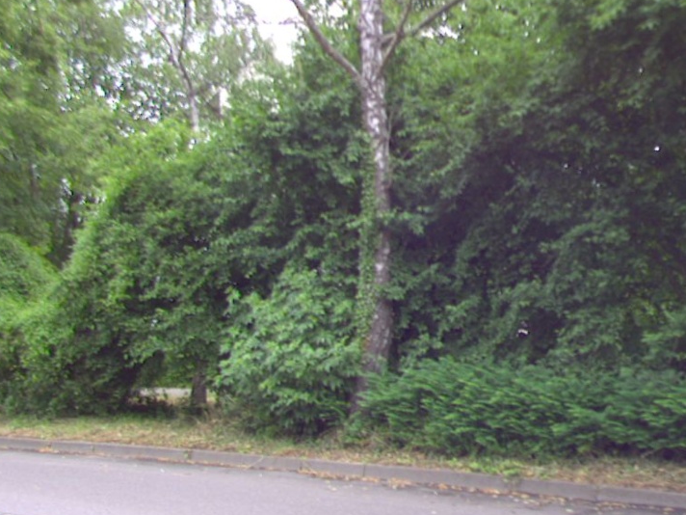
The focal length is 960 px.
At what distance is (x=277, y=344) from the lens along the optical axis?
1230 cm

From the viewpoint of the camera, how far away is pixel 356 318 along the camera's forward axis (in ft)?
38.9

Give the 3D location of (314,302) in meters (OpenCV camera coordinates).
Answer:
(-0.33, 0.56, 12.27)

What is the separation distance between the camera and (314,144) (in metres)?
12.3

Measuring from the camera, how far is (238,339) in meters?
13.3

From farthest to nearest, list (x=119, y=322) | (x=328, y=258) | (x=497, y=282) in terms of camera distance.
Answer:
(x=119, y=322) → (x=328, y=258) → (x=497, y=282)

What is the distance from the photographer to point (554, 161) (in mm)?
10375

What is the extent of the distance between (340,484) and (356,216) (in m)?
3.58

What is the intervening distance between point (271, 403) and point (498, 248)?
3.48m

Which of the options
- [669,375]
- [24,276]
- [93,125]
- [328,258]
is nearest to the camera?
[669,375]

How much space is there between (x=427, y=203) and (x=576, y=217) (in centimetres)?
263

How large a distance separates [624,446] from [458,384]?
2281 mm

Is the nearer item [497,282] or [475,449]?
[475,449]

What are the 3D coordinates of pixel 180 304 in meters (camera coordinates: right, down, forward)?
(-2.30, 0.68, 14.37)

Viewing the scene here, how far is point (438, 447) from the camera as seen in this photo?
10.6 metres

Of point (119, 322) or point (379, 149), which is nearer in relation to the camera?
point (379, 149)

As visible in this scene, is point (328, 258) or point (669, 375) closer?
point (669, 375)

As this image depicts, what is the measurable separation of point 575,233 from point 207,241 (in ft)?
19.1

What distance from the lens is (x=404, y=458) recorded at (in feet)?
35.9

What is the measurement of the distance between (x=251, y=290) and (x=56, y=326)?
3.86 meters

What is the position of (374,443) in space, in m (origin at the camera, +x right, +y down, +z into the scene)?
(0.39, 2.12, 11.27)

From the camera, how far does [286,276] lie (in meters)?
13.8

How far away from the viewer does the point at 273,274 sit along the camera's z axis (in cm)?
1526
